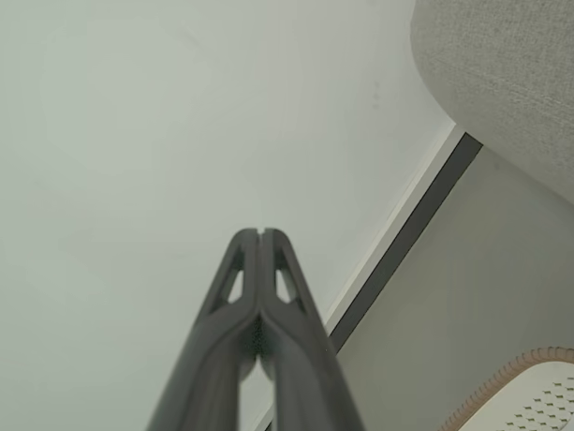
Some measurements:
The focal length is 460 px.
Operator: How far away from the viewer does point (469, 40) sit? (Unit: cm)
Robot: 30.7 cm or so.
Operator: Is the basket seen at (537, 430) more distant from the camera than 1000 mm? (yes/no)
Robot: No.
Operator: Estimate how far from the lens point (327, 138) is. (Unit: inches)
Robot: It's roughly 27.5 in from the lens.
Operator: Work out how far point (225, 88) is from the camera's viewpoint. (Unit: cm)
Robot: Roughly 63.3 cm from the viewpoint.
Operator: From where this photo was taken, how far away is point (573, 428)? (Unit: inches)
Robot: Looks like 17.5 in.
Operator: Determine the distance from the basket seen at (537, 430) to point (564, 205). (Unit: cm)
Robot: 27.9 cm or so.
